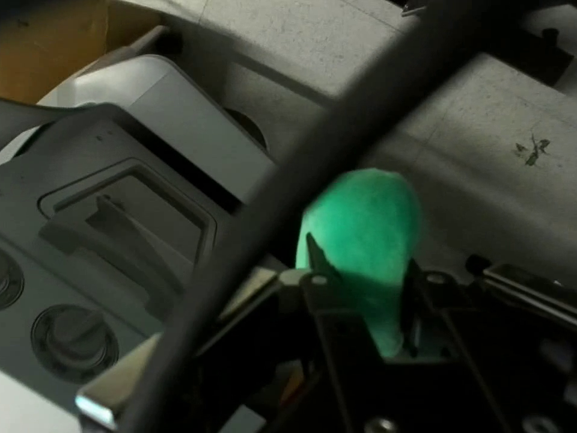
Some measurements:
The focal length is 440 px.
Tell me how far into the scene the surface at column 422, row 172 sits, measured from the camera. (Unit: m) Digits only.
1.131

Compare the depth of the surface at column 437, row 248 and the surface at column 330, row 334. Which is farther?
surface at column 437, row 248

What distance is the surface at column 70, row 311 from the camera at? (Unit: m) Digits only.
0.267

How much further from the camera does the surface at column 383, row 157 appear to be than the surface at column 75, row 199? (Unit: m) Digits only.
0.757

Would you say the surface at column 12, row 46 lies more than 0.3 m from where the camera is? Answer yes or no.
yes

Estimate the true distance between the surface at column 75, row 199 and the surface at column 330, row 334. (Unit: m) Digits only.
0.325

